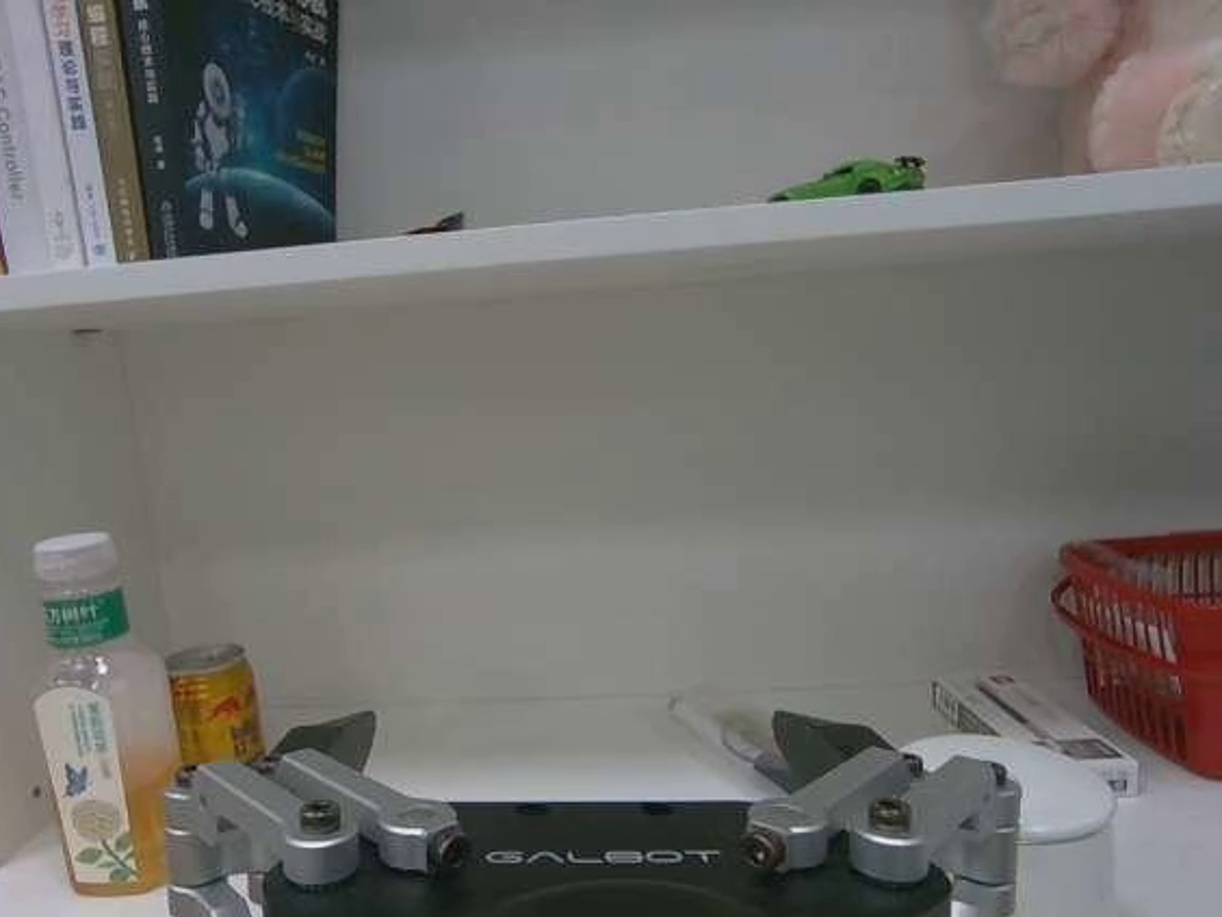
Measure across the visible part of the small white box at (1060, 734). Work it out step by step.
Real size ≈ 14.5 cm
Endpoints: (935, 682), (1137, 766)
Apparent size = √((1137 - 935)² + (766 - 682)²) = 219 px
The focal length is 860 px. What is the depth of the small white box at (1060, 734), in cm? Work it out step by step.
Depth = focal length · real size / apparent size = 860 · 14.5 / 219 = 56.9 cm
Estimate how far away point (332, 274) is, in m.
0.420
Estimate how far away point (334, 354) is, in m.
0.669
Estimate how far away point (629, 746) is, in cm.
62.3
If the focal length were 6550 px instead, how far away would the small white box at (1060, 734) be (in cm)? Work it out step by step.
Depth = focal length · real size / apparent size = 6550 · 14.5 / 219 = 433.7 cm
